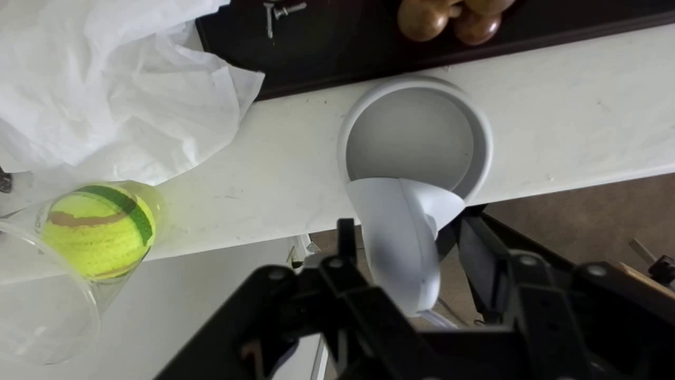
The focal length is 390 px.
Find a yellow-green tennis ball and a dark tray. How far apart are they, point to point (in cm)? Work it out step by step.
Yellow-green tennis ball: at (99, 230), depth ≈ 23.3 cm
Dark tray: at (338, 45), depth ≈ 21.6 cm
Gap in the image plane ≈ 17.8 cm
Depth gap = 23.3 − 21.6 = 1.7 cm
Straight-line distance = √(gap in the image plane² + depth gap²) = √(17.8² + 1.7²) = 17.9 cm
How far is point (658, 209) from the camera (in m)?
1.374
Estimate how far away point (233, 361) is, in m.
0.085
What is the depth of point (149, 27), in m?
0.191
